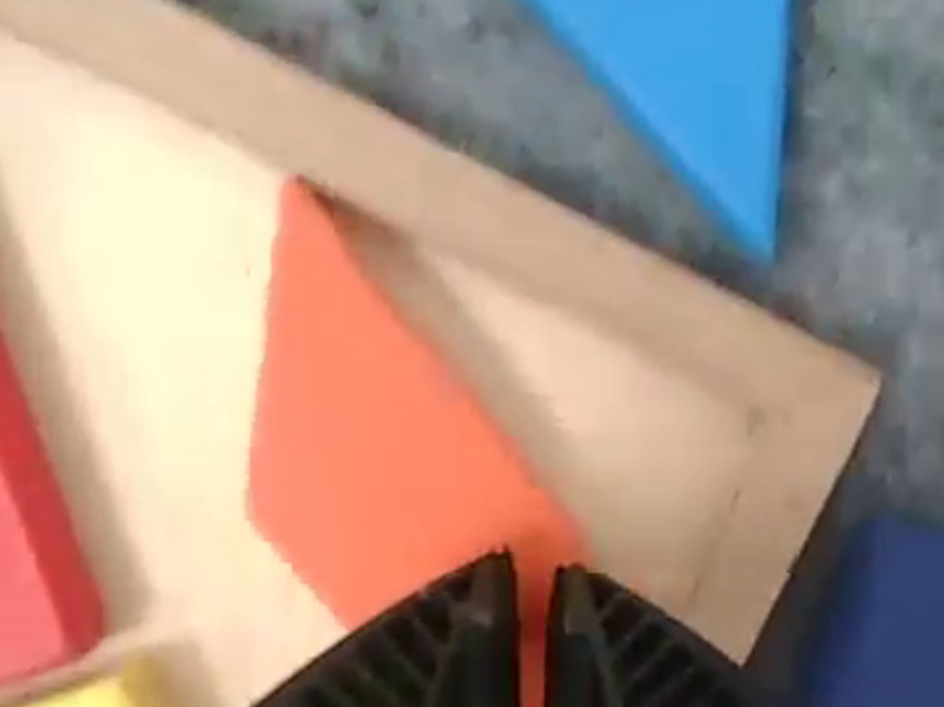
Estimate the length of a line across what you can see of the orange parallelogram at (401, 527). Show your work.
Physical span: about 2.7 cm
Edges: (318, 593), (511, 442)
Span in pixels = sqrt((511 - 318)^2 + (593 - 442)^2) = 245 px
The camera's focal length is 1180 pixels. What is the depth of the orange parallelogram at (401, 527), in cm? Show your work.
Depth = focal length * physical span / span in pixels = 1180 * 2.7 / 245 = 13.0 cm
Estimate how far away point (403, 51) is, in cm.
12.9
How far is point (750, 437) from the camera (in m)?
0.129
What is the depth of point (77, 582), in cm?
12.6
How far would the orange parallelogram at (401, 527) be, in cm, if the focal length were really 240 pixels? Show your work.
Depth = focal length * physical span / span in pixels = 240 * 2.7 / 245 = 2.6 cm
